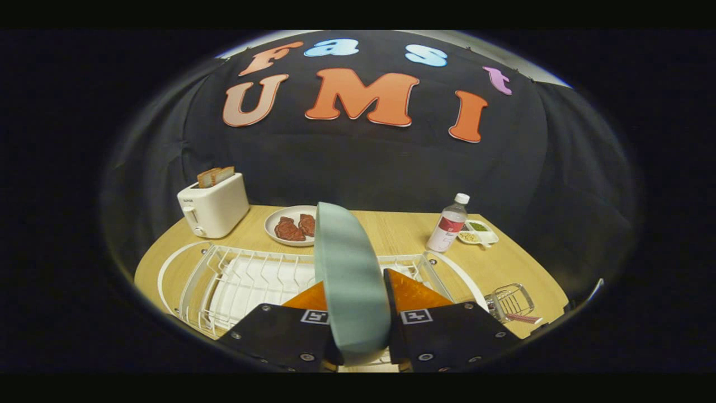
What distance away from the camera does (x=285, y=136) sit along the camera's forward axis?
1.772ft

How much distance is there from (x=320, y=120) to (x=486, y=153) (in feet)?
2.05

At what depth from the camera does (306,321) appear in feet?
0.21

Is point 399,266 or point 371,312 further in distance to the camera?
point 399,266

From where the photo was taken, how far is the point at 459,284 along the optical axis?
313 mm

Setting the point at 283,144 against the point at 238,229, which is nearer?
the point at 238,229

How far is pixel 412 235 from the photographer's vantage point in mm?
493

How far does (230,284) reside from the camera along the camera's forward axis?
24.3 cm

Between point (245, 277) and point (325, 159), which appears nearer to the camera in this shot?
point (245, 277)

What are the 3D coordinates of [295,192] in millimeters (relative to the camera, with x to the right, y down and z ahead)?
(-247, -68, 645)

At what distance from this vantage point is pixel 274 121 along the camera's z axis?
20.13 inches

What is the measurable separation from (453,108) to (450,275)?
599 mm

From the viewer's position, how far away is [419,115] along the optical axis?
1.675 ft

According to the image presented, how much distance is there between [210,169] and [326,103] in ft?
1.99

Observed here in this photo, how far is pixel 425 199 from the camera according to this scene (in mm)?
660

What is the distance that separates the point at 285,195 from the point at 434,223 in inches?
21.75

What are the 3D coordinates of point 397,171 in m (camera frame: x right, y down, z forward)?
(0.120, -0.147, 0.608)

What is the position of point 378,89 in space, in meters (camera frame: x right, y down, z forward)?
(0.052, -0.440, 0.467)

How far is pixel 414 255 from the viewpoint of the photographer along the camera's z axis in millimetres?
304

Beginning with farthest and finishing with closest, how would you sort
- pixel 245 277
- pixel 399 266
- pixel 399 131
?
pixel 399 131 → pixel 399 266 → pixel 245 277

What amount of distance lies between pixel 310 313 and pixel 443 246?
0.40 meters

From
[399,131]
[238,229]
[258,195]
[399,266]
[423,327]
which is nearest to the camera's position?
[423,327]

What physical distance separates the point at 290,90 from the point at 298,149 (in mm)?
253
